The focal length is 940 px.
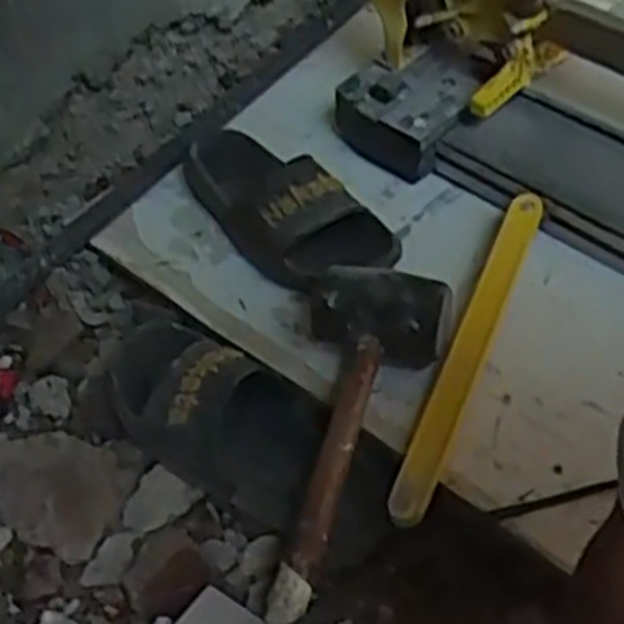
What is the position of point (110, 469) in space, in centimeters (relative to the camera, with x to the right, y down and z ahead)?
(-16.4, 12.8, 75.1)

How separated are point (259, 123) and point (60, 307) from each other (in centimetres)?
29.2

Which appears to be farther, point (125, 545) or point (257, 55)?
point (257, 55)

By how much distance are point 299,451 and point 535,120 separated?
1.339 feet

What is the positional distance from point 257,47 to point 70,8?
0.968 feet

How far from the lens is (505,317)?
799 mm

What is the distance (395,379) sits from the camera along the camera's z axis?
77.0 centimetres

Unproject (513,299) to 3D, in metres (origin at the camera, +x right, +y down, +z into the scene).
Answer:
(0.171, -0.010, 0.813)

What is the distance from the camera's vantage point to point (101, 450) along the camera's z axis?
29.99 inches

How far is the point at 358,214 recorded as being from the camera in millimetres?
869

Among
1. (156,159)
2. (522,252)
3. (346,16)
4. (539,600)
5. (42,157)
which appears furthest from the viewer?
(346,16)

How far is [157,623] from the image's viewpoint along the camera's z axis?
67.1 centimetres

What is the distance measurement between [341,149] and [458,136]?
0.132 m

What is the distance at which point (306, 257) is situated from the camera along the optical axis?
2.768 feet

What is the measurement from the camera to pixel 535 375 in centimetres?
77.1

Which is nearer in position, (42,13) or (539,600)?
(539,600)

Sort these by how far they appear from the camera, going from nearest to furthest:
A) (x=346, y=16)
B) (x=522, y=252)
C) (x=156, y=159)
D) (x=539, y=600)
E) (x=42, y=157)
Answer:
(x=539, y=600), (x=522, y=252), (x=42, y=157), (x=156, y=159), (x=346, y=16)

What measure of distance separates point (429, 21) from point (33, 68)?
0.377 m

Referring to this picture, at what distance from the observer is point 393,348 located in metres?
0.754

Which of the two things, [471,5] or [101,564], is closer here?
[101,564]

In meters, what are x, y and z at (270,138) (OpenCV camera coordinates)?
(-0.044, -0.184, 1.011)

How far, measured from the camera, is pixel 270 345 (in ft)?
2.669

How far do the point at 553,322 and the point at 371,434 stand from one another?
0.639 feet
